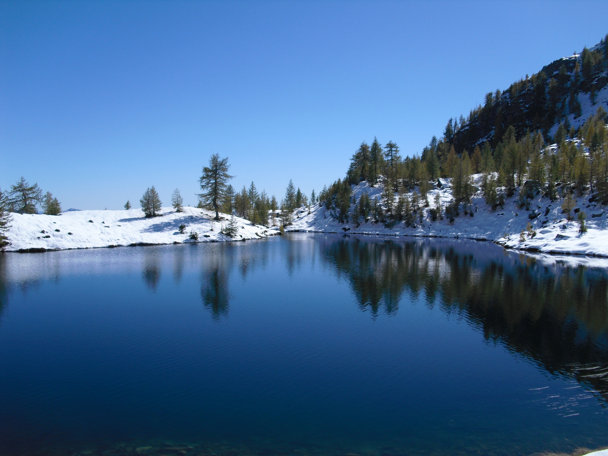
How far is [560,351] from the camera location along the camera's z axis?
17.3m

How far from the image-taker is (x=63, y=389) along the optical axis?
41.8ft

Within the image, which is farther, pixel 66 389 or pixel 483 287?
pixel 483 287

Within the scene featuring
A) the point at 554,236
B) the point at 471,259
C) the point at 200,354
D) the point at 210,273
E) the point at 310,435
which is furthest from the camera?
the point at 554,236

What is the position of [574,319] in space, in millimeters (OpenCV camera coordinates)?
(19039, 6445, 22328)

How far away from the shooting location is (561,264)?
1796 inches

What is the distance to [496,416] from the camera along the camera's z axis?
1138 cm

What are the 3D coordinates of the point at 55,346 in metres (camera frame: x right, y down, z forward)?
(-13.28, 6.36, 16.95)

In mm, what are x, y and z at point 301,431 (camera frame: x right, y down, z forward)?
(-90, 6691, 10422)

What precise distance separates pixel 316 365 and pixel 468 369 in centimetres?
729

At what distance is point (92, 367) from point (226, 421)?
26.5 feet

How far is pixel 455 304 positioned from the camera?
2642 centimetres

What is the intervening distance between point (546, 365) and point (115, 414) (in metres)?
19.1

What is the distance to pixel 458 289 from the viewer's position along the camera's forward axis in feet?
103

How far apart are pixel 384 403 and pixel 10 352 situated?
18.4 metres

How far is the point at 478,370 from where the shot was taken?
1509cm

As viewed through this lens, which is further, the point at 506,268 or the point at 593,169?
the point at 593,169

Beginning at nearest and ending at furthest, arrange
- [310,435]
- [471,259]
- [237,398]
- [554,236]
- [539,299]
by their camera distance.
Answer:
[310,435] → [237,398] → [539,299] → [471,259] → [554,236]

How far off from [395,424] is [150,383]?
9.99 metres

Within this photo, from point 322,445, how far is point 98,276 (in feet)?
115

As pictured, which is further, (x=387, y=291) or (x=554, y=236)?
(x=554, y=236)

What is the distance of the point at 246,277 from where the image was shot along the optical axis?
122 ft

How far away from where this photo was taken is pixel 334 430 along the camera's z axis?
10.5m
